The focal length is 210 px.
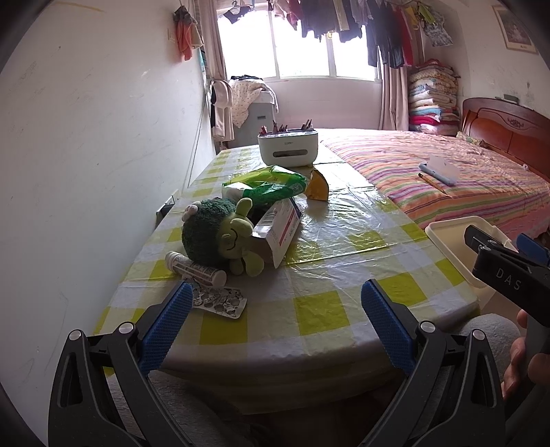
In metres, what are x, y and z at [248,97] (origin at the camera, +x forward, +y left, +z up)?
(1.911, 0.288, 1.343)

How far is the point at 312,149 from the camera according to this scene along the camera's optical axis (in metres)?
0.661

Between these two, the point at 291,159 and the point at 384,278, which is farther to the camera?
the point at 291,159

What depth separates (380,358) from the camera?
179 mm

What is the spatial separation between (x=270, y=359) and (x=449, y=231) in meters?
0.416

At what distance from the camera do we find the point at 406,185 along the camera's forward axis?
1.667 feet

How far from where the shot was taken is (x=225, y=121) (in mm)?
1724

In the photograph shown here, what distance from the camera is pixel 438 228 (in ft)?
1.084

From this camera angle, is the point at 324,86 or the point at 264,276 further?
the point at 324,86

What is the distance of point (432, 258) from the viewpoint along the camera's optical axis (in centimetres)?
26.8

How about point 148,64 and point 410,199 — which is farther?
point 148,64

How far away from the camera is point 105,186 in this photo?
1.565 feet

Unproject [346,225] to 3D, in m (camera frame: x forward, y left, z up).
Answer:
(0.378, -0.130, 0.001)

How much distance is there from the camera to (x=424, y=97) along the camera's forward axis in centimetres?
183.2

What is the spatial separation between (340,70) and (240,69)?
1382 mm

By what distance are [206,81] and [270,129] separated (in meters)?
0.918

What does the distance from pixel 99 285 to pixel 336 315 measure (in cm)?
58.3
